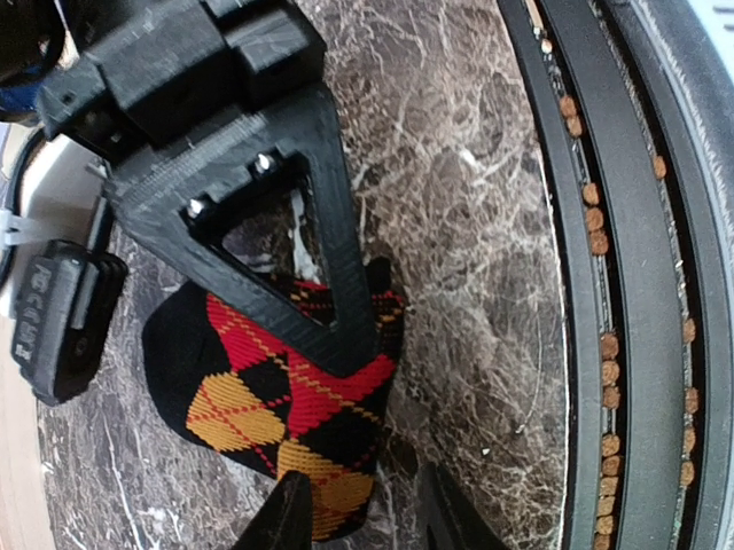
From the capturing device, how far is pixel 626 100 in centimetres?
11.1

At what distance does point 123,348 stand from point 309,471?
0.148 meters

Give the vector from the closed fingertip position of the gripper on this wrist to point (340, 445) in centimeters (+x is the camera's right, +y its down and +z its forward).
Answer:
(-0.7, -0.2, 1.9)

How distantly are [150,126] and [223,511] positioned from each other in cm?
16.1

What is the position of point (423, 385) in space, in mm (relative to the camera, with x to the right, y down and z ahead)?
(22, 36, 128)

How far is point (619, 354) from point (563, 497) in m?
0.050

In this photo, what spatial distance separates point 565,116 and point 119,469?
0.940 ft

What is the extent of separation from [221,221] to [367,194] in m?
0.059

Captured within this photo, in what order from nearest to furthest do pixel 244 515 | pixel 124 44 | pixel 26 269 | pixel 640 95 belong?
pixel 124 44, pixel 26 269, pixel 640 95, pixel 244 515

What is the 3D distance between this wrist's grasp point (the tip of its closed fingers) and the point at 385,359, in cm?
3.9

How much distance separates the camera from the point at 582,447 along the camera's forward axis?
0.338 feet

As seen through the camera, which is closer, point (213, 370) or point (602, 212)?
point (602, 212)

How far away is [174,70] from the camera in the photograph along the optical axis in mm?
66

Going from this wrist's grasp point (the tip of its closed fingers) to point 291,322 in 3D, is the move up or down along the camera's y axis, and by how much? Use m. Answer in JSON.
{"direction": "up", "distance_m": 0.039}

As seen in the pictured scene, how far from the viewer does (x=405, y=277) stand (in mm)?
136

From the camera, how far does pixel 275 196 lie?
0.120 m

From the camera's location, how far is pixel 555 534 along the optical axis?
10.0 centimetres

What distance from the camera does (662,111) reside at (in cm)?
10.5

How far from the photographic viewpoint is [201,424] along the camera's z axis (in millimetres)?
147

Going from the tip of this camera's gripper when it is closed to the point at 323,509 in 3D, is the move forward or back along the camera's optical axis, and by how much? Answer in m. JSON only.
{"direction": "forward", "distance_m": 0.020}

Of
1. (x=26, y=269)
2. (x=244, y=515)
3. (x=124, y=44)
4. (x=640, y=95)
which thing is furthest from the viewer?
(x=244, y=515)

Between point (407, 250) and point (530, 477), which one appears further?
point (407, 250)

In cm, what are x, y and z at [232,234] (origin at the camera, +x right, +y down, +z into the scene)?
(-5.7, -1.9, 17.2)

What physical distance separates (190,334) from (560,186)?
0.155 metres

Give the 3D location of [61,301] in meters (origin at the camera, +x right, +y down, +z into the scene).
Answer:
(-0.086, 0.007, 0.092)

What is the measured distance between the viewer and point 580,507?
0.099m

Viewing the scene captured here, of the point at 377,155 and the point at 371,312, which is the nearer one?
the point at 371,312
